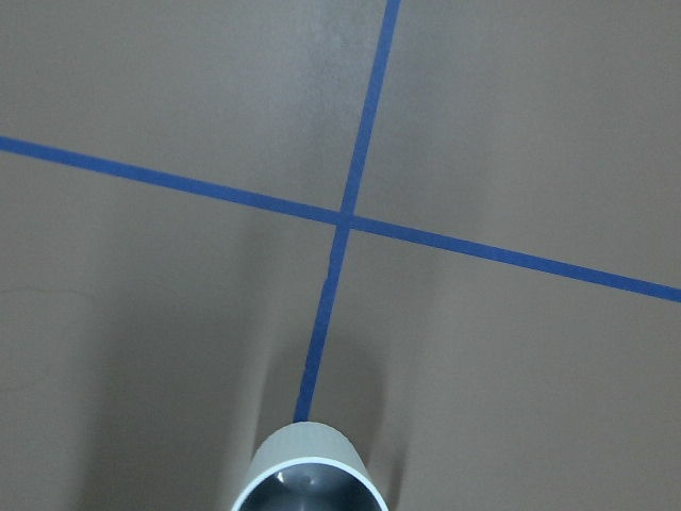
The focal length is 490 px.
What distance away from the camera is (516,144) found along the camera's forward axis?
0.372 m

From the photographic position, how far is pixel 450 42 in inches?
14.79

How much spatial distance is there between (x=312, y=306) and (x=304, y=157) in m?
0.107

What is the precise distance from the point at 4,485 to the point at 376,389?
24.7 centimetres

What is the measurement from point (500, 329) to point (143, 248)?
25.8cm

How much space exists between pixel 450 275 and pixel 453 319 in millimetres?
32

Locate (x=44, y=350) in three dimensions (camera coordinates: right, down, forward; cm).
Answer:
(-19.6, 6.4, 32.4)

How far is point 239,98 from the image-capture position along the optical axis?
0.355 metres

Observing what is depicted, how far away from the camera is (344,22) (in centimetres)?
36.9

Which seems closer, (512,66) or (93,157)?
(93,157)

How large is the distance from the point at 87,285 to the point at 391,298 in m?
0.207

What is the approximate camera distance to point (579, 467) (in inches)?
13.73

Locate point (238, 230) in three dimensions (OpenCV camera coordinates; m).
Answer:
(-0.072, -0.016, 0.345)

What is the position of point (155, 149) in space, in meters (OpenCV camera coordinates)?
(-0.130, -0.073, 0.345)

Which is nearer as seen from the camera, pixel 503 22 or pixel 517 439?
pixel 517 439

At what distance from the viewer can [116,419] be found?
0.323 metres

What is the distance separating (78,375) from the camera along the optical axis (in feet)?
1.063

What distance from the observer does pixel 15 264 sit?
328 mm

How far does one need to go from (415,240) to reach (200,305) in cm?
15.8

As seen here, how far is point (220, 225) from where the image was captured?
344 mm

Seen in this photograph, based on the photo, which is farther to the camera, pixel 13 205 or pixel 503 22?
pixel 503 22
